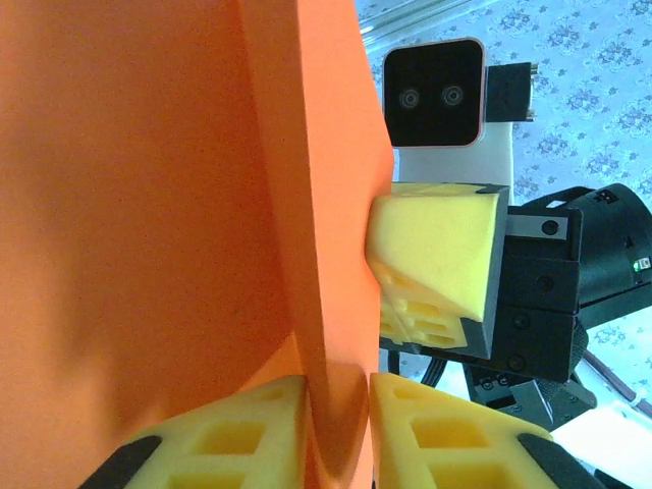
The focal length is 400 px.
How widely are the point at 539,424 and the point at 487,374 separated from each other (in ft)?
0.155

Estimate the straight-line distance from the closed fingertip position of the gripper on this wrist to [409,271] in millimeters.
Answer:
33

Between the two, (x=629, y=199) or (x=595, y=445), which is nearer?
(x=629, y=199)

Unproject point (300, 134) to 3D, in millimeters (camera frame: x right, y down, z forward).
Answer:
(-5, -18, 66)

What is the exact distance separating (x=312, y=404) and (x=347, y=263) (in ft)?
0.100

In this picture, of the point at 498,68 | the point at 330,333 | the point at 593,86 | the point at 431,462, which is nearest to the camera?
the point at 431,462

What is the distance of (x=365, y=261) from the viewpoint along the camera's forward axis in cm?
9.4

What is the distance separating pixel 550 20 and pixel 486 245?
29.35 inches

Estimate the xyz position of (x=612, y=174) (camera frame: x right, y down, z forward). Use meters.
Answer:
(0.431, -0.108, 0.604)

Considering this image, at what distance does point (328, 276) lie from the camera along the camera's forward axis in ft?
0.248

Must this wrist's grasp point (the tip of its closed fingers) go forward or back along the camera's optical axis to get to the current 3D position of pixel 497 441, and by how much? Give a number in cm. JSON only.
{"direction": "back", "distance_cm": 3.3}

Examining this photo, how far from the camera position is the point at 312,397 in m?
0.083

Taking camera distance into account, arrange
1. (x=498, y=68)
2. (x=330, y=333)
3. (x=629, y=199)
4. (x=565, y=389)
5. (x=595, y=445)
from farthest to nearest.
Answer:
(x=595, y=445), (x=565, y=389), (x=629, y=199), (x=498, y=68), (x=330, y=333)

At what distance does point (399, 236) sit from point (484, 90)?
0.100 m

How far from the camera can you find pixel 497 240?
0.110 m

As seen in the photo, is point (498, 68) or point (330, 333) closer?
point (330, 333)

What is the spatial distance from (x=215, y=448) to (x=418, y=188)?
8.7 cm

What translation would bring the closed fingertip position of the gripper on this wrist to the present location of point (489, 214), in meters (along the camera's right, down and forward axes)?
(0.039, -0.043, 0.008)

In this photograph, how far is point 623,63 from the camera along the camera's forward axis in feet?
1.989

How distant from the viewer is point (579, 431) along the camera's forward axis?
0.277 metres

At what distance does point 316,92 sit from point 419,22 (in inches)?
30.69

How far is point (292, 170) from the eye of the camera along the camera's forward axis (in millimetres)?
70

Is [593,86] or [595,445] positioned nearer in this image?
[595,445]

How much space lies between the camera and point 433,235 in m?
0.096

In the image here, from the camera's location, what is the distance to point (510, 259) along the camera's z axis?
15.4 centimetres

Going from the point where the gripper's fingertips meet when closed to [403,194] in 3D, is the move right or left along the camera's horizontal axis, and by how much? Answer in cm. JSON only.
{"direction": "right", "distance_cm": 1.8}

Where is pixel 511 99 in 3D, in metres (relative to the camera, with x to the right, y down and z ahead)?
(0.073, -0.059, 0.160)
